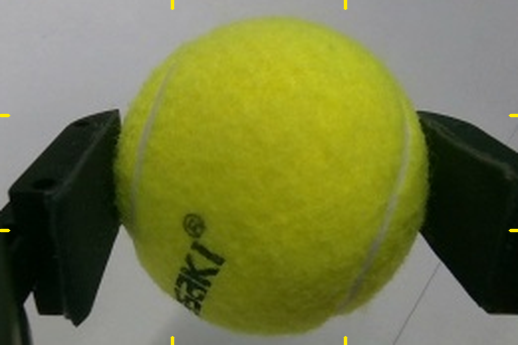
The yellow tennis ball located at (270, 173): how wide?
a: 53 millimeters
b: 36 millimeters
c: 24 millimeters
a
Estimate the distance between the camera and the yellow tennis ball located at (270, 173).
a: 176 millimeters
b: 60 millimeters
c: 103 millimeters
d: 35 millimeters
b
